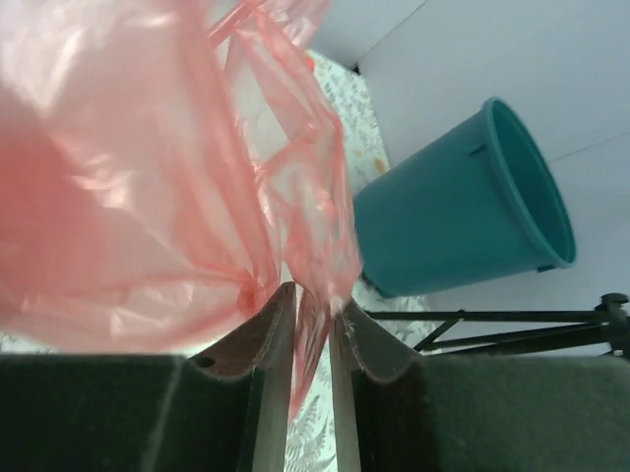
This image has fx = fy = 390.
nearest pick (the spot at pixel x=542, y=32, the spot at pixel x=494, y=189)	The spot at pixel x=494, y=189
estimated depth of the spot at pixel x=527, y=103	652 millimeters
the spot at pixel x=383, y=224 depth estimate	558 millimeters
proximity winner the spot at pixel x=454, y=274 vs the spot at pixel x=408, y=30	The spot at pixel x=454, y=274
